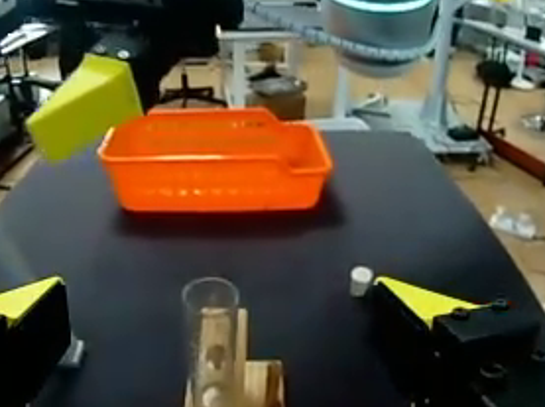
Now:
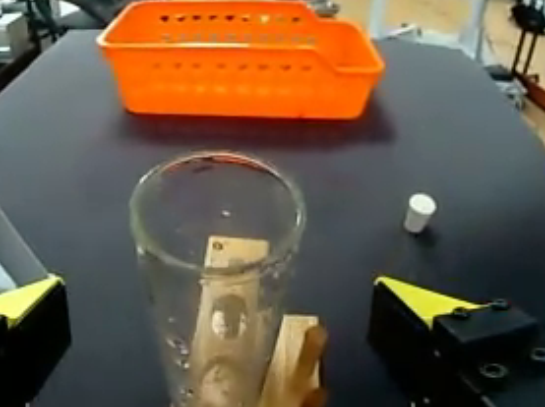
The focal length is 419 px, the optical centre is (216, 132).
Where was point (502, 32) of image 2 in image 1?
[467, 91]
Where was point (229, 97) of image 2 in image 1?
[206, 197]
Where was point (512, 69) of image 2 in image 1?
[477, 127]
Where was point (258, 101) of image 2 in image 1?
[230, 199]
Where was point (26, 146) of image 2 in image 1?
[40, 239]
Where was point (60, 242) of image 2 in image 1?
[80, 317]
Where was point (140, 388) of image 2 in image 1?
out of view
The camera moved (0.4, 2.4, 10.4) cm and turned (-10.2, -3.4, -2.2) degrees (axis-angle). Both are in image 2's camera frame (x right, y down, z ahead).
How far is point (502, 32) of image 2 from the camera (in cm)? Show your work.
Same point in image 1: (467, 91)
Lens distortion: too large to triangulate
Estimated depth ≈ 291.8 cm
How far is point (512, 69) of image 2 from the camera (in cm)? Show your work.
Same point in image 1: (477, 127)
Lens distortion: too large to triangulate
Estimated depth ≈ 205.9 cm
